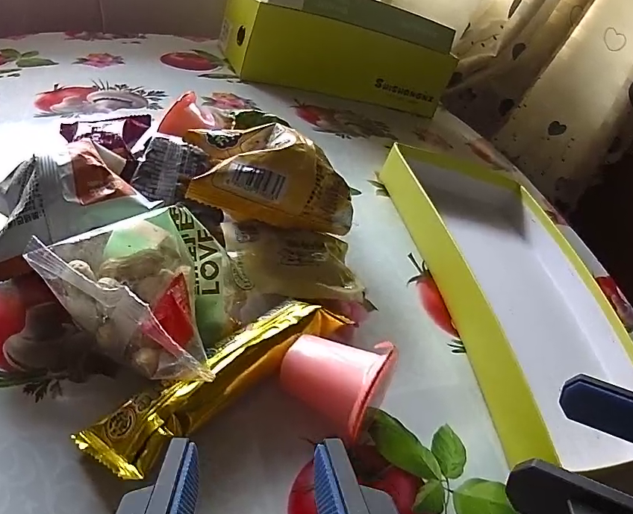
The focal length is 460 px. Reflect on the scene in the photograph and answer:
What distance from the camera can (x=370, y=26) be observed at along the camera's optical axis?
0.484 m

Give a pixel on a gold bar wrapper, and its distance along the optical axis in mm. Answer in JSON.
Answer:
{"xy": [203, 389], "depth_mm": 162}

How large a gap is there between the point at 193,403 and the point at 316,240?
12.2 centimetres

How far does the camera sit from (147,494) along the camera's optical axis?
84mm

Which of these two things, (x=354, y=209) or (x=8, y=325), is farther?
(x=354, y=209)

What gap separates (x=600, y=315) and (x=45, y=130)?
1.492 ft

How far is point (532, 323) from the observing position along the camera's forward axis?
0.307 m

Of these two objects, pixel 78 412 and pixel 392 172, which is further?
pixel 392 172

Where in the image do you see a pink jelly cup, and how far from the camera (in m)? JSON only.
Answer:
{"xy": [341, 385], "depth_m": 0.173}

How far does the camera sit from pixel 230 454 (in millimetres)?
166

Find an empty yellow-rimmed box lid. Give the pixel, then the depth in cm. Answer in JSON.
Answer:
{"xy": [460, 314], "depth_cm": 26.7}

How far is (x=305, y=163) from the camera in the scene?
0.241 meters

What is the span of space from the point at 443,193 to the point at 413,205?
0.279 ft

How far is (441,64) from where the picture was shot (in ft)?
1.798

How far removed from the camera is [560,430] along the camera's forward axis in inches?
9.34

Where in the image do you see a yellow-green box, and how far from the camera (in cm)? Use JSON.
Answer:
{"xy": [330, 42], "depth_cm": 48.5}

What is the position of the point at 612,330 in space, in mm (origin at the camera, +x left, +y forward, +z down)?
(-235, 305, 45)

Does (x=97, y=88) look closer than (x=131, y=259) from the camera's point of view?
No

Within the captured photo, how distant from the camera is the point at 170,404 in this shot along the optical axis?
0.151 metres

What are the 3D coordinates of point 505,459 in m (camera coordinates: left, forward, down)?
(-0.103, 0.211, 0.101)

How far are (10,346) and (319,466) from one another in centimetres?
14.7
